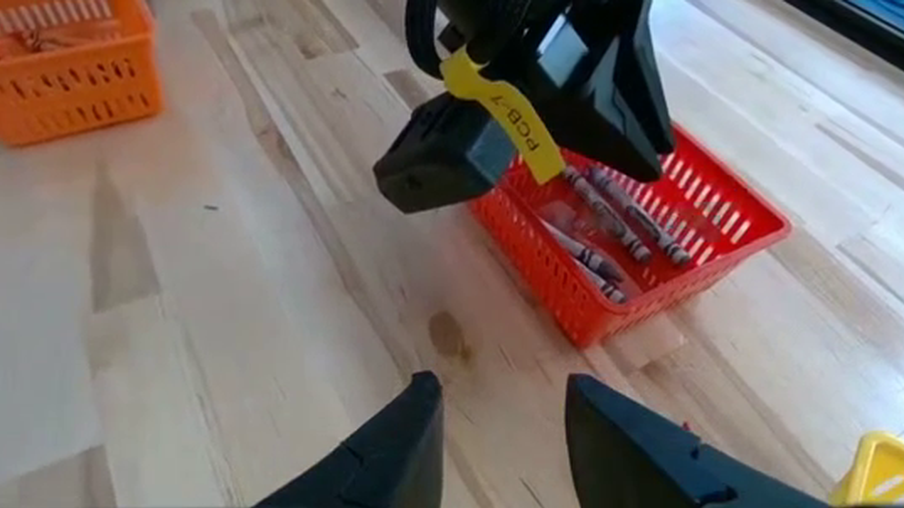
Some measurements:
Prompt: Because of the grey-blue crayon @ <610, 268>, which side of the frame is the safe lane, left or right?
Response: left

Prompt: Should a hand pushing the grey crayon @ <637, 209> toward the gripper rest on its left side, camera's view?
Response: no

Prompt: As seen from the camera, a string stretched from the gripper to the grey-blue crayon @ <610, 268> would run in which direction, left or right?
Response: right

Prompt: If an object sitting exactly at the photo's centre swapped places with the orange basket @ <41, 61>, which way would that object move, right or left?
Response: left

